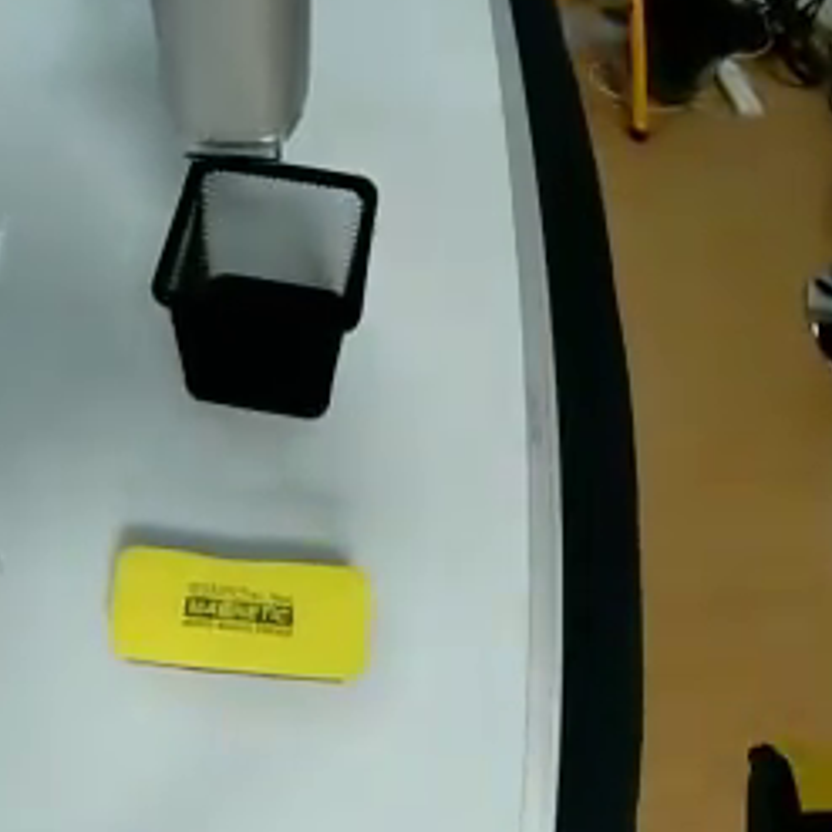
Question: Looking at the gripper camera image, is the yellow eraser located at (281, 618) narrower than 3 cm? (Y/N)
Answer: N.

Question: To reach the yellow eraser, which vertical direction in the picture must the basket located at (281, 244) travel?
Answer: down

